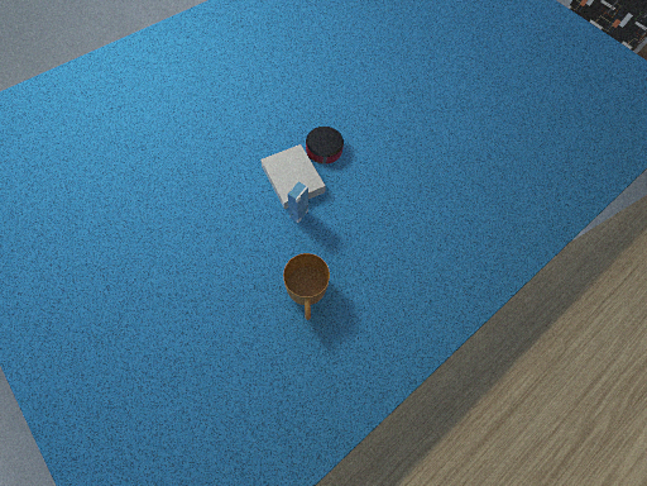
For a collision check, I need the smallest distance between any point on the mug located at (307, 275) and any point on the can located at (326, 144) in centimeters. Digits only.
24.6
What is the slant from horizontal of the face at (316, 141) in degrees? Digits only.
1
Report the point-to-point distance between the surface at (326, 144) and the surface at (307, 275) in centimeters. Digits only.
29.8
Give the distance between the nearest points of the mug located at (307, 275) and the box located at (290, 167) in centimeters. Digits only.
13.5
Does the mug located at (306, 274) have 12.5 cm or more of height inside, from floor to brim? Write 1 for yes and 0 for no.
0
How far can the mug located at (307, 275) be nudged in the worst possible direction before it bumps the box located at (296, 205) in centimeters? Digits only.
9.7
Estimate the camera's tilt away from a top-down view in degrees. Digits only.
24
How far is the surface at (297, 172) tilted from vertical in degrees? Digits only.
90
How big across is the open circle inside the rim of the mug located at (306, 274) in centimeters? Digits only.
8.1
